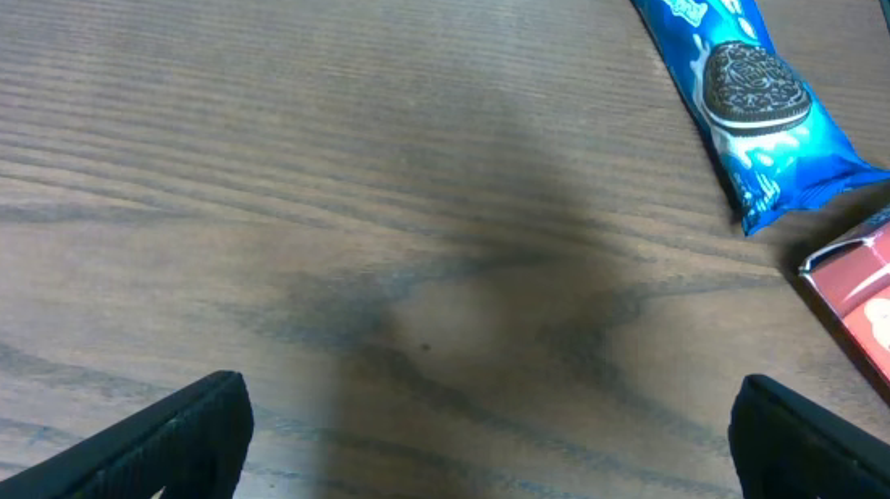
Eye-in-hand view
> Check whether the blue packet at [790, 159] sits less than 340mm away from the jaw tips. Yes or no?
Yes.
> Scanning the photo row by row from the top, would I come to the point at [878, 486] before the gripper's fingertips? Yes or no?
No.
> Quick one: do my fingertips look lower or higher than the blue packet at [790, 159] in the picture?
Lower.
